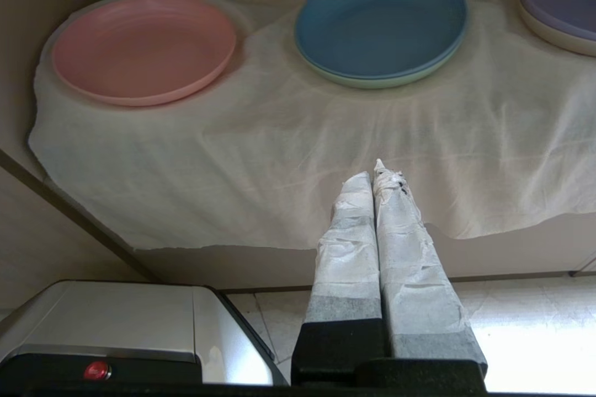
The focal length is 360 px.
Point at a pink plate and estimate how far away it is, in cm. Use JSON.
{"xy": [144, 51], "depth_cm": 43.3}
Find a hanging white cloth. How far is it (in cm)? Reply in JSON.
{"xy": [374, 144], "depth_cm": 38.5}
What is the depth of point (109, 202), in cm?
43.0
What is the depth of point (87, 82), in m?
0.38
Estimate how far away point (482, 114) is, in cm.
37.5
